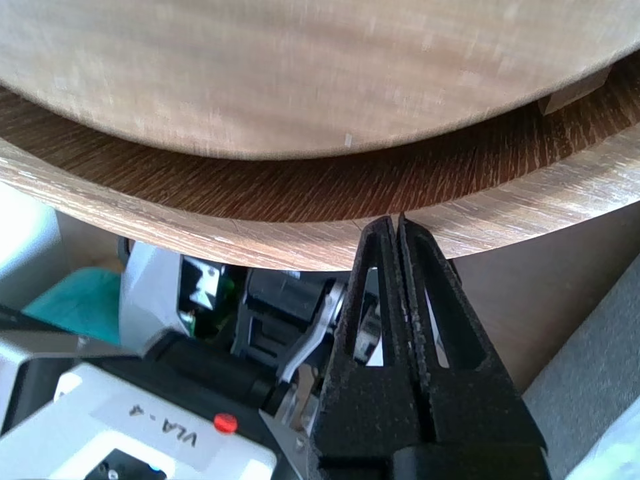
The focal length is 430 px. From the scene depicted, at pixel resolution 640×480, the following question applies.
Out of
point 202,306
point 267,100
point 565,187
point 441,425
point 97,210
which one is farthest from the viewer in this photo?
point 202,306

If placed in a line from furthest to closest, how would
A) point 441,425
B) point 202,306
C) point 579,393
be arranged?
point 202,306 → point 579,393 → point 441,425

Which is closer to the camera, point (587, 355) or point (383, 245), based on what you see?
point (383, 245)

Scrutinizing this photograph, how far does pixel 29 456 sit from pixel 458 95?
36.1 centimetres

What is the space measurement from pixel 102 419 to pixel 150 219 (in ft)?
0.86

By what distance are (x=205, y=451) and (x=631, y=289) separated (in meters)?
0.57

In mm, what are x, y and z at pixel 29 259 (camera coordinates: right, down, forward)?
(-718, 49, 1088)

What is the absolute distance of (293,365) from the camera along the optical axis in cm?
72.2

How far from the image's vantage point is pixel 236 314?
797 millimetres

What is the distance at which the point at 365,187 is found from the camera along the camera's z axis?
144mm

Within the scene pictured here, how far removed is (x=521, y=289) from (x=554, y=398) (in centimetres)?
20.1

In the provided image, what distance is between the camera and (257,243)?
0.530 feet

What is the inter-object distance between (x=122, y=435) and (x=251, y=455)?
0.10m

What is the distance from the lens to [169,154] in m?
0.17

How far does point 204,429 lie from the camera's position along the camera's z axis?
1.234 ft

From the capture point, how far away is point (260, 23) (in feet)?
0.39

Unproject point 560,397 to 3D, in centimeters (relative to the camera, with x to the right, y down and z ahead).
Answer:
(36.4, 23.9, 61.6)

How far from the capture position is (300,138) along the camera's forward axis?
134 millimetres

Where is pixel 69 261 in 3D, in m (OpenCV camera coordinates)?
(-0.683, 0.057, 1.193)

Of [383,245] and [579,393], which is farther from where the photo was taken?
[579,393]

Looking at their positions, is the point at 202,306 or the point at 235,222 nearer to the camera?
the point at 235,222

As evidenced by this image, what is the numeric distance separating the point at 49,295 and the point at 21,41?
1.03m

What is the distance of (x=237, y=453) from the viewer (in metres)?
0.37
